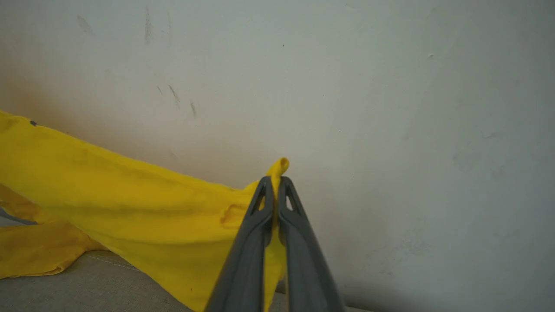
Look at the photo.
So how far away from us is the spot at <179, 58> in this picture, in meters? In this image, the depth of the spot at <179, 58> is roughly 0.176 meters.
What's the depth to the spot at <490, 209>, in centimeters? The spot at <490, 209> appears at a camera distance of 21.2 centimeters.
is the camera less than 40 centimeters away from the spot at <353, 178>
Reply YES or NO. YES
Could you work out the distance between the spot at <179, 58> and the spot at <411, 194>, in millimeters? distance from the spot at <179, 58> to the spot at <411, 194> is roughly 254 millimeters
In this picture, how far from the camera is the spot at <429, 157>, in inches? The spot at <429, 157> lies at roughly 7.5 inches from the camera.
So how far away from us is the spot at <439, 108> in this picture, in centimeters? The spot at <439, 108> sits 16.6 centimeters from the camera.
